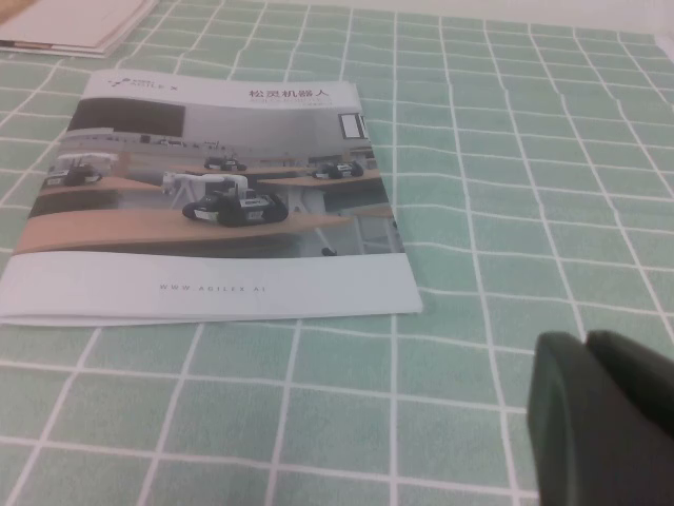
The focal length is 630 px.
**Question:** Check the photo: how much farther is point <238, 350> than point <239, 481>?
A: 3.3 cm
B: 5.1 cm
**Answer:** B: 5.1 cm

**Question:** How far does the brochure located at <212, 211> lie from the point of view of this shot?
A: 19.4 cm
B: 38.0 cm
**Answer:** B: 38.0 cm

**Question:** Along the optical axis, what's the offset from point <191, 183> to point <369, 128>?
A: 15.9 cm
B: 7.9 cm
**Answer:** B: 7.9 cm

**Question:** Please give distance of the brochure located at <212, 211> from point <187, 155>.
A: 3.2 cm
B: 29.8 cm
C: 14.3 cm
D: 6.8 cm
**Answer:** D: 6.8 cm

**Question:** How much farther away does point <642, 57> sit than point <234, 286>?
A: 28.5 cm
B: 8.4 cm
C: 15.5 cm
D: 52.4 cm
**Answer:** A: 28.5 cm

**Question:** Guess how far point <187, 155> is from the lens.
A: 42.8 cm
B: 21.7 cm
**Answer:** A: 42.8 cm

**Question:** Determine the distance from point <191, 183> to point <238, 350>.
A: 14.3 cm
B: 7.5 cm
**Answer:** A: 14.3 cm

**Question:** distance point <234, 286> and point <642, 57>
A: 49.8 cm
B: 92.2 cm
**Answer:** A: 49.8 cm

